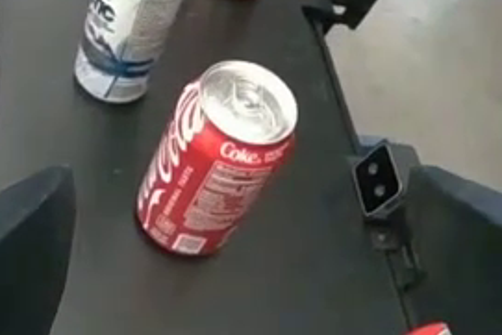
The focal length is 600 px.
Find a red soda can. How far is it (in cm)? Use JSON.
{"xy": [225, 141], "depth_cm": 30.1}
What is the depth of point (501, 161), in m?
1.83
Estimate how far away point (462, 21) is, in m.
2.30
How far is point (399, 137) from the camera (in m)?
1.76
